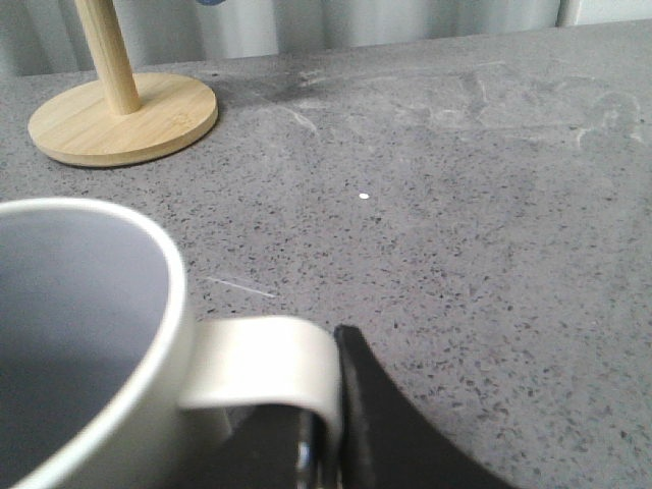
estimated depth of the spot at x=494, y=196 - 270 mm
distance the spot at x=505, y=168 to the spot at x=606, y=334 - 124 mm
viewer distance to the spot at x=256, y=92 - 401 mm
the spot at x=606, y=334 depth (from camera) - 193 mm
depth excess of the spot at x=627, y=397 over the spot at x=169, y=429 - 94 mm
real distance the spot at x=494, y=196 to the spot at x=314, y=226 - 99 mm
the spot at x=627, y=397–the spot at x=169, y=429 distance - 160 mm
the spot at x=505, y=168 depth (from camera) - 291 mm
